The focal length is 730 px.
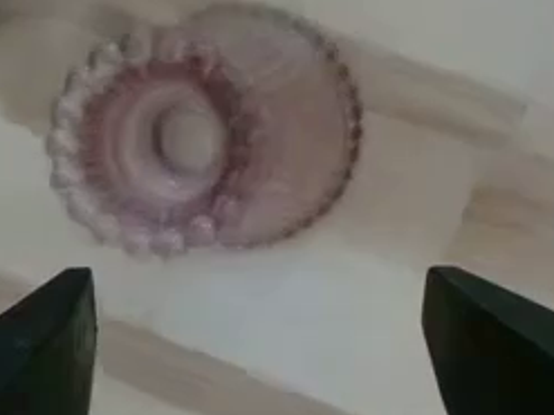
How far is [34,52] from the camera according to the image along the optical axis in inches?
8.34

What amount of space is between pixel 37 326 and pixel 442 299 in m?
0.054

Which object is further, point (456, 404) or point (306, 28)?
point (306, 28)

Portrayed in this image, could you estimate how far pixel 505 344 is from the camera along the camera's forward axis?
3.40 inches

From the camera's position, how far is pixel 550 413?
0.078 m

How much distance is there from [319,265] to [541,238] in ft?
0.197

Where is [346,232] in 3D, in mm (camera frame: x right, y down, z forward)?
(19, 7, 209)

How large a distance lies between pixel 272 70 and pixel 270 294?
6.4 centimetres

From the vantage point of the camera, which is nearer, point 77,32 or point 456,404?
point 456,404

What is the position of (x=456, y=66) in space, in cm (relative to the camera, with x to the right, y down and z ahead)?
(4.8, -3.8, 20.0)

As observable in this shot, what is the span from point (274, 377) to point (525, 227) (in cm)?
8.2

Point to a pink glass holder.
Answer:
(205,126)

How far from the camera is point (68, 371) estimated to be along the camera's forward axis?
3.41 inches

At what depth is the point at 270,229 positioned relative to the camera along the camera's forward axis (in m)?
0.211

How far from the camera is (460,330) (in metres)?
0.097

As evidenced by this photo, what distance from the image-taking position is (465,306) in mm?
95

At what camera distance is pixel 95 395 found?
224mm

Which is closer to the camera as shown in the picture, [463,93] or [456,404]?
[456,404]
